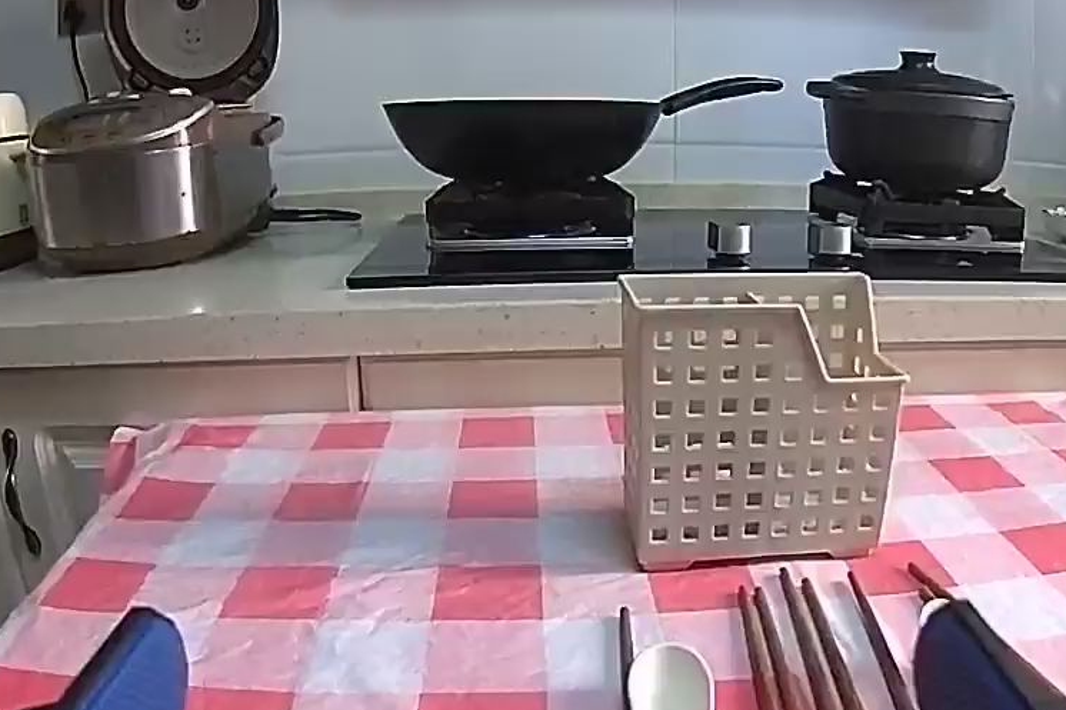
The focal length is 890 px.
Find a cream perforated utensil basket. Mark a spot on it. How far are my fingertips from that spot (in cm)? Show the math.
Where the fingertips would meet: pixel (550, 599), depth ≈ 13.1 cm
Cream perforated utensil basket: pixel (758, 423), depth ≈ 44.7 cm
Ahead = object depth - fingertip depth = 44.7 - 13.1 = 31.6 cm
Right of the fingertips ≈ 10.6 cm
Down from the fingertips ≈ -0.7 cm
Total distance = √(ahead² + right² + down²) = √(31.6² + 10.6² + (-0.7)²) = 33.3 cm
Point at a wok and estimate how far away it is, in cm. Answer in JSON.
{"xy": [515, 130], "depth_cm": 85.4}
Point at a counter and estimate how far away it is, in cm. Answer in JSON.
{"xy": [15, 323], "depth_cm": 67.8}
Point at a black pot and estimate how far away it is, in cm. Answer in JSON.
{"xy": [915, 123], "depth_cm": 87.7}
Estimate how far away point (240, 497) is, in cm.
56.3
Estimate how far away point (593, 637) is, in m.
0.41
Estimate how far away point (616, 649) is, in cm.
40.4
